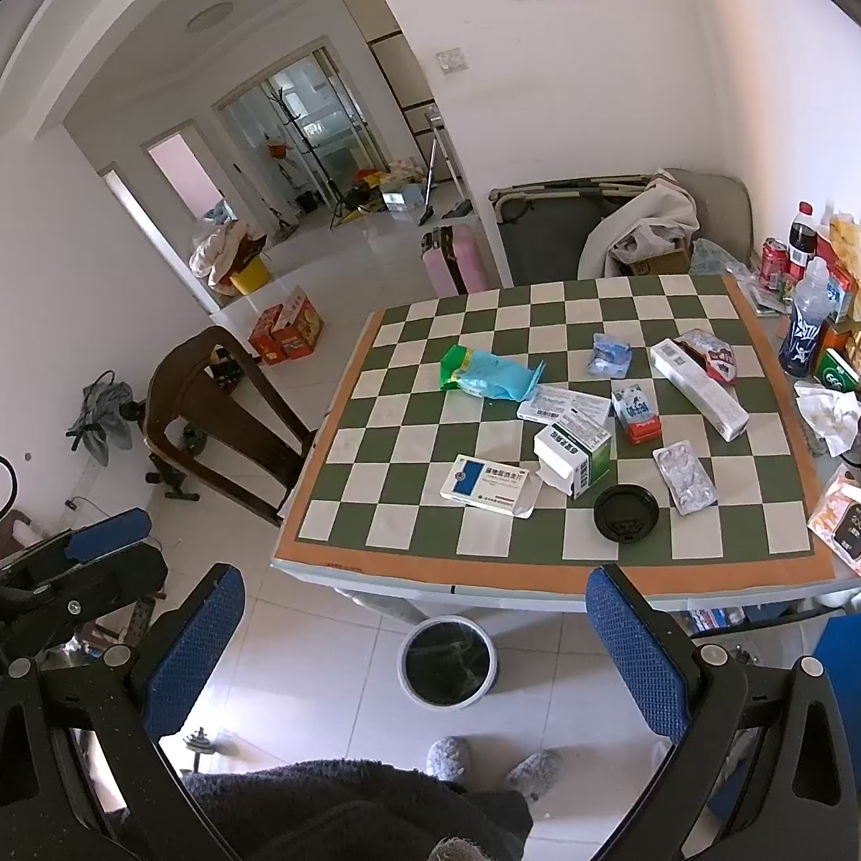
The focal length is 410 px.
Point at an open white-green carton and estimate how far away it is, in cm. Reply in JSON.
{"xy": [571, 450], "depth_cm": 49.2}
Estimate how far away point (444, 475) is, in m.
0.646
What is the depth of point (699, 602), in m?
0.405
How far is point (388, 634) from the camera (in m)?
1.218
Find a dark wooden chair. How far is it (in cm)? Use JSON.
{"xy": [220, 410], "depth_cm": 104.5}
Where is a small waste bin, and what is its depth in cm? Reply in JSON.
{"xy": [448, 662], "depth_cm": 100.5}
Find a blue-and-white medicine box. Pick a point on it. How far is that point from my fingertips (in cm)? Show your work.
Where the fingertips would meet: at (418, 564), depth ~ 12.9 cm
Blue-and-white medicine box: at (485, 483), depth ~ 59.4 cm
Ahead = object depth - fingertip depth = 59.4 - 12.9 = 46.5 cm
Right of the fingertips ~ 10.2 cm
Down from the fingertips ~ 1.0 cm
Total distance = sqrt(ahead**2 + right**2 + down**2) = sqrt(46.5**2 + 10.2**2 + 1.0**2) = 47.6 cm
